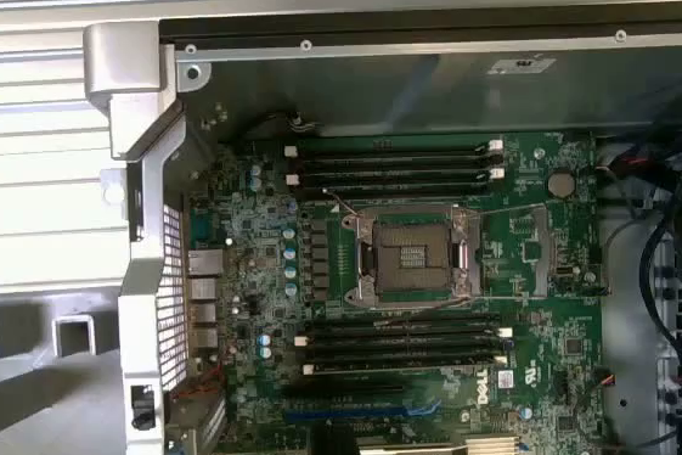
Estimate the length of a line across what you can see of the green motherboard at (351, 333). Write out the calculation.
Actual span ≈ 29.4 cm
Endpoints: (217, 336), (601, 328)
Span in pixels = √((601 - 217)² + (336 - 328)²) = 384 px
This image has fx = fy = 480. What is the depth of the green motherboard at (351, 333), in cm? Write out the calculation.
Distance = focal length · actual span / span in pixels = 480 · 29.4 / 384 = 36.8 cm
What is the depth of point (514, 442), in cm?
35.9
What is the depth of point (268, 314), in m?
0.365
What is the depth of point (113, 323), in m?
0.365
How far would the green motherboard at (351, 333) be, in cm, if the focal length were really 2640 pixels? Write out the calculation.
Distance = focal length · actual span / span in pixels = 2640 · 29.4 / 384 = 202.1 cm
